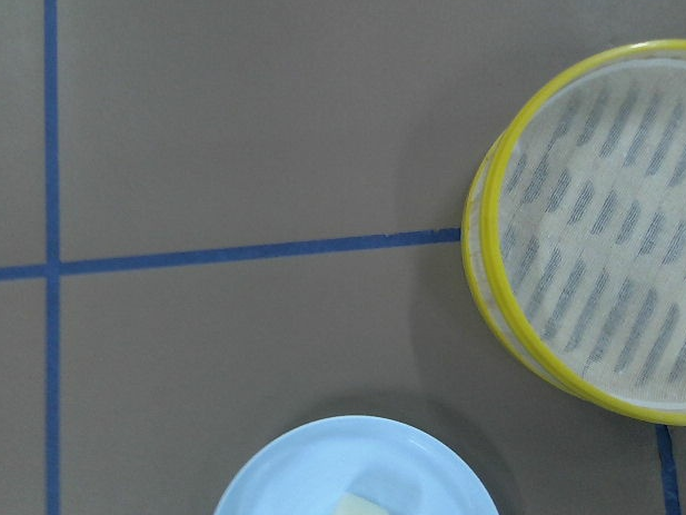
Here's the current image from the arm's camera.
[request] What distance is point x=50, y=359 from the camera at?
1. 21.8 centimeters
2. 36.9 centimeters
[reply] 2
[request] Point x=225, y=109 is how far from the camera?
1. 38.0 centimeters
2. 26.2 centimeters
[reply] 1
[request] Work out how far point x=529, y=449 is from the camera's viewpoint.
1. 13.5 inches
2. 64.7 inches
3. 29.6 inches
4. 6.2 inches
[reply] 1
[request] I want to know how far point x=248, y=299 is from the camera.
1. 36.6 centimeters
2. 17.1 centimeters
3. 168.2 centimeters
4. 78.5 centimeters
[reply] 1
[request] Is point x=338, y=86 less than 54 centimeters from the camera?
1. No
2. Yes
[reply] 2
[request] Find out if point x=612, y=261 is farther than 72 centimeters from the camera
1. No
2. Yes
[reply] 1
